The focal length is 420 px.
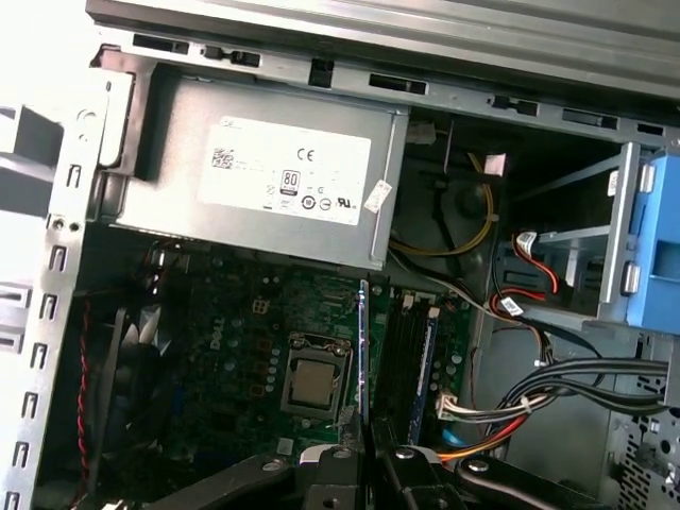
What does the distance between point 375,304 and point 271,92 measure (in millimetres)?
193

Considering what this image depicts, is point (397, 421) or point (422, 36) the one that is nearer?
point (422, 36)

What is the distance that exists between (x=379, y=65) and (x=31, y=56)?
0.338 metres

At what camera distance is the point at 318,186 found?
203 millimetres

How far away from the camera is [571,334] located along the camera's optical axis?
10.95 inches

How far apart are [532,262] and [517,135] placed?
0.359 feet

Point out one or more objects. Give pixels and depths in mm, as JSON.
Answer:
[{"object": "processor socket", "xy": [316, 384], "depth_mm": 336}]

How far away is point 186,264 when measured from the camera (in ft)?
1.038

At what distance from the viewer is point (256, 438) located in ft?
1.117

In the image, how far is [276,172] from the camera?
203 mm

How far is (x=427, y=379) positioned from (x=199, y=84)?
25.6 cm

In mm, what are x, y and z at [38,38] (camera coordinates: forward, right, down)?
(358, -258, -191)

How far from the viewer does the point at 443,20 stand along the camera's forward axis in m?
0.190

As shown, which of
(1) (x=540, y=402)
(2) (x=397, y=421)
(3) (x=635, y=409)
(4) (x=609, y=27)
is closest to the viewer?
(4) (x=609, y=27)

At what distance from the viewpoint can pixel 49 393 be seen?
0.185 metres

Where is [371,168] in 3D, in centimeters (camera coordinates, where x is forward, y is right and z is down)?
(20.4, 1.6, -4.5)

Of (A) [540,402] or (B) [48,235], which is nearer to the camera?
(B) [48,235]

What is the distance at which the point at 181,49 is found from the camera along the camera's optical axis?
0.195 m
